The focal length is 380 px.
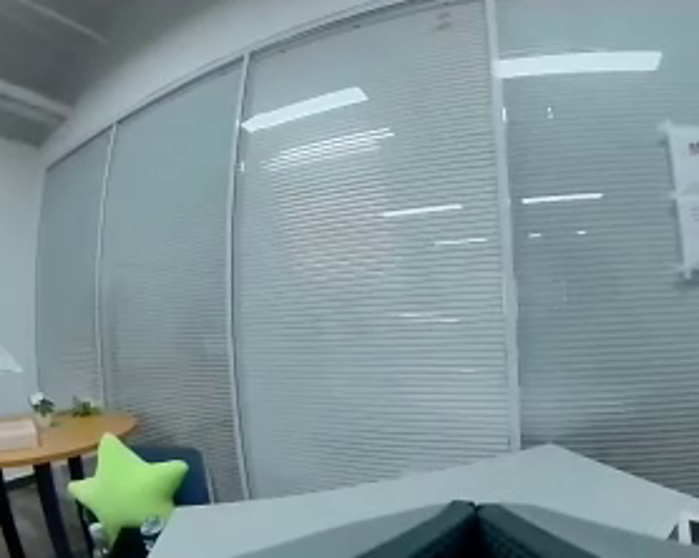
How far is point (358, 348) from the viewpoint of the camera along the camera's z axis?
129.5cm

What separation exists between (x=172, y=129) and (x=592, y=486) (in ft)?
7.425

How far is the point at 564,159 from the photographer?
1024 mm

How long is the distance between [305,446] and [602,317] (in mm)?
1129

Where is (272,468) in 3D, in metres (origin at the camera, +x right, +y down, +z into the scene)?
(-0.332, 0.732, 1.440)

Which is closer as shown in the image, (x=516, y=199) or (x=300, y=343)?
(x=516, y=199)

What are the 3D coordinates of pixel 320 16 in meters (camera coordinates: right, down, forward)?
(-0.182, -1.127, 1.545)

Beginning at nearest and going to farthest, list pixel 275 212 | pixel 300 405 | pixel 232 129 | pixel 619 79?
1. pixel 619 79
2. pixel 300 405
3. pixel 275 212
4. pixel 232 129

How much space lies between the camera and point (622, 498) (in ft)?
1.740

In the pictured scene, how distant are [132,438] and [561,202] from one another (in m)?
2.263

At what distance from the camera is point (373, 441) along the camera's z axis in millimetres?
1239

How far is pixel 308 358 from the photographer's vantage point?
1390 millimetres

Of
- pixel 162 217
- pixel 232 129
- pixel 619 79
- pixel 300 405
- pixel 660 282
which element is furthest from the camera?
pixel 162 217

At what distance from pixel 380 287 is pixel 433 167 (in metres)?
0.438

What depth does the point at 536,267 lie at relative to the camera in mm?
1036

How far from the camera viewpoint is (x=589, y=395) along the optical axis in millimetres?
919

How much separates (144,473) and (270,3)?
1.968 m

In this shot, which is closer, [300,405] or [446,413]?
[446,413]

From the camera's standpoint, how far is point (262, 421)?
1.474 m

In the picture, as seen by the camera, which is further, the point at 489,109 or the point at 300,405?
the point at 300,405

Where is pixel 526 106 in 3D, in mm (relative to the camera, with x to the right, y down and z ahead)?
(541, -580, 1097)

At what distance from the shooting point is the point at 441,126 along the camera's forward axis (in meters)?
1.230

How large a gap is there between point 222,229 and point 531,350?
1.305 metres
